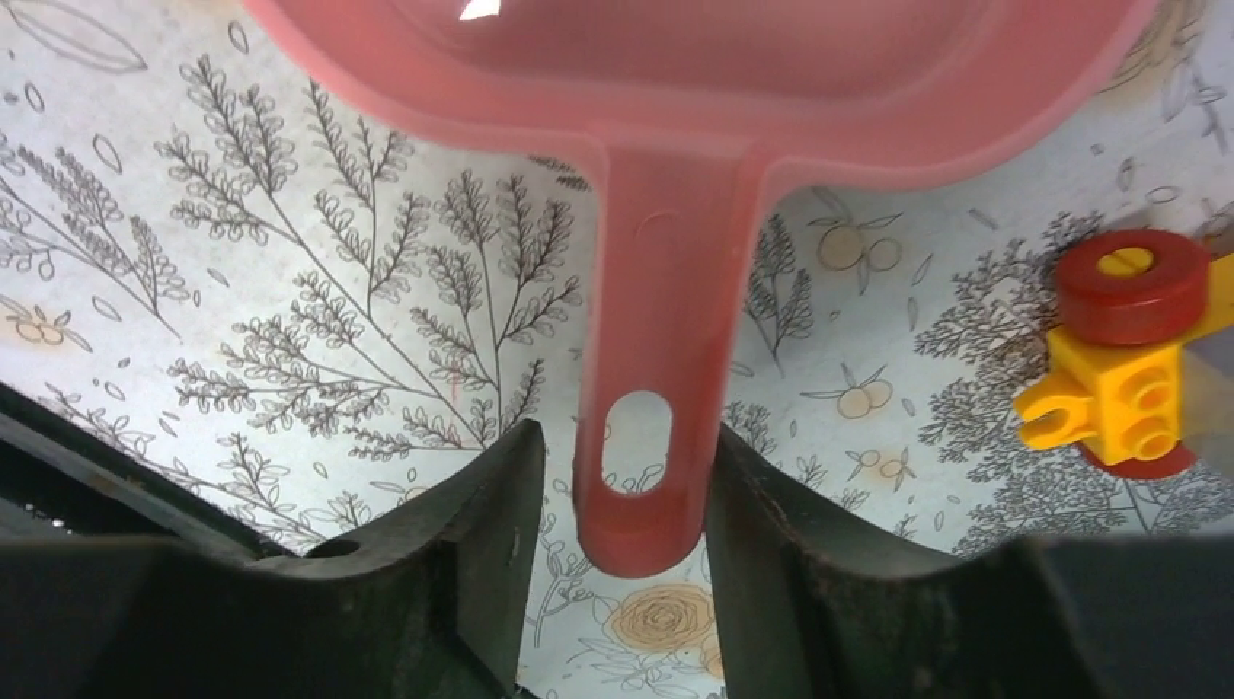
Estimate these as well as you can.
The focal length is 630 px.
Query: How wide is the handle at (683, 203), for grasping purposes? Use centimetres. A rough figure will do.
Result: 3
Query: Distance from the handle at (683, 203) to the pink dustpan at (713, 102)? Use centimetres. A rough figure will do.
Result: 2
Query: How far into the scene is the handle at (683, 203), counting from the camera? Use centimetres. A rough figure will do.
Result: 10
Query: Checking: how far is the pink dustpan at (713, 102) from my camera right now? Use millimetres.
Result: 108
